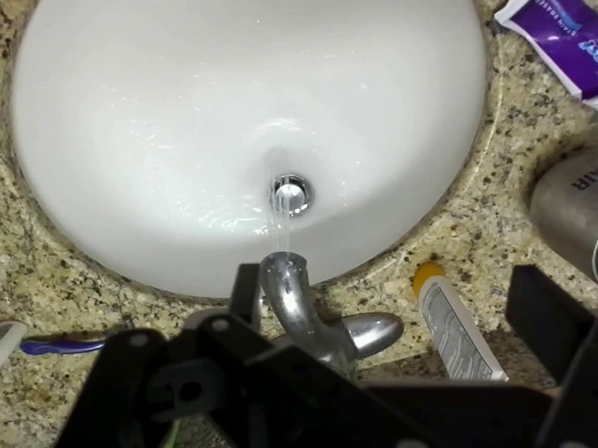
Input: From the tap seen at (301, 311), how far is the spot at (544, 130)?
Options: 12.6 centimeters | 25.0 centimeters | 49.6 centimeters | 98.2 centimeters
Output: 25.0 centimeters
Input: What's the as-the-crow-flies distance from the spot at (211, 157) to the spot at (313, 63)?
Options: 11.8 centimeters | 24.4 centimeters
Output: 11.8 centimeters
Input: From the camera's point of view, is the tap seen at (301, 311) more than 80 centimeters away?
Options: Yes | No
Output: No
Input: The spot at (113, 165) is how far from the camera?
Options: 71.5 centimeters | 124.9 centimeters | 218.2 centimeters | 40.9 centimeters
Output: 40.9 centimeters
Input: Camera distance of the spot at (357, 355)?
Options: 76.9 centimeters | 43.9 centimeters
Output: 43.9 centimeters
